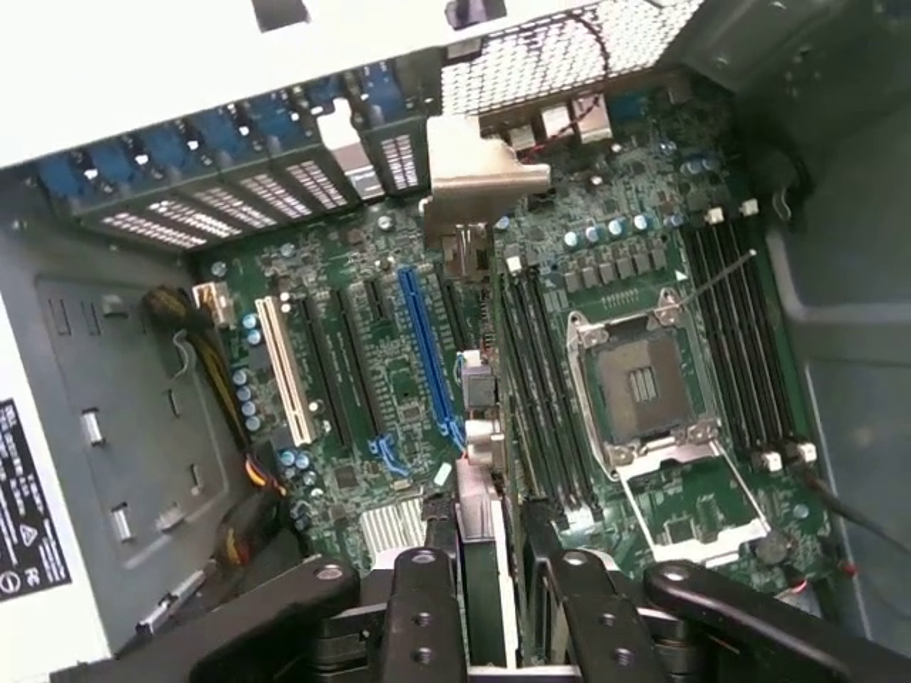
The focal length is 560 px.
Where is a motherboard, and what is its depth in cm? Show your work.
Location: (628, 316)
Endpoints: (272, 457), (780, 321)
Span in the image = sqrt((780 - 272)**2 + (457 - 321)**2) = 526 px
Real span ~ 31.0 cm
Distance = focal length * real span / span in the image = 560 * 31.0 / 526 = 33.0 cm
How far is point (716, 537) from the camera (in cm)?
29.0
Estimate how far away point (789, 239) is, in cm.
31.1
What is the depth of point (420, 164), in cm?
27.8
